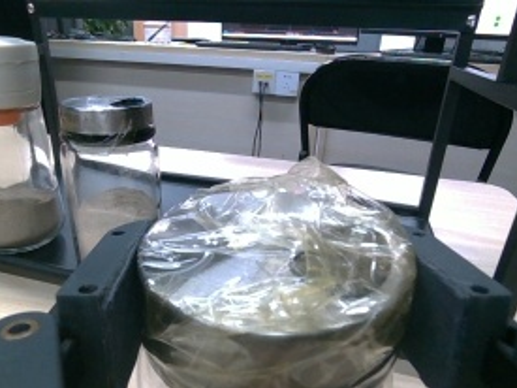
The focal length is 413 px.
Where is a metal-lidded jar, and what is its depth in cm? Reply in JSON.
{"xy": [112, 170], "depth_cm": 26.4}
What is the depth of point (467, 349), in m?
0.072
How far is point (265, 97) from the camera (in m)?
1.542
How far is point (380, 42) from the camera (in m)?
1.622
